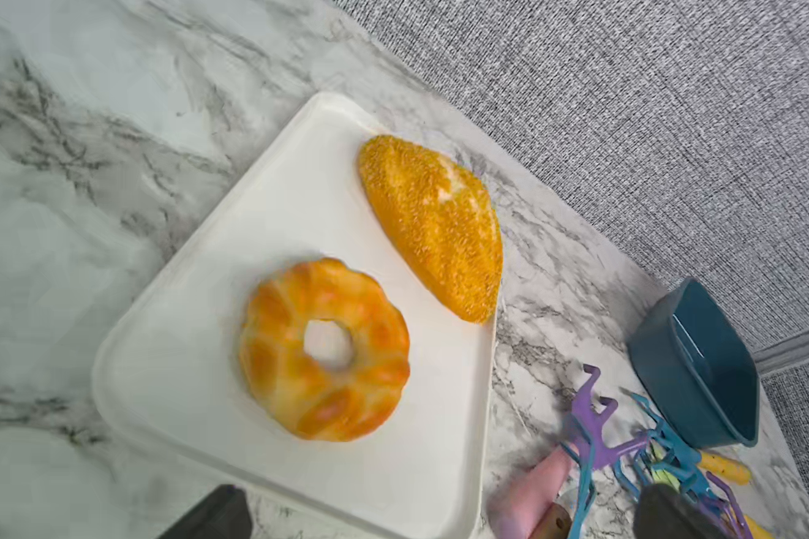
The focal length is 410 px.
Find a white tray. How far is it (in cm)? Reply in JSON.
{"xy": [395, 484], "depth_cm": 24.3}
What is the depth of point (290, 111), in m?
0.342
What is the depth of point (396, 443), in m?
0.255
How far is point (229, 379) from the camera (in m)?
0.213
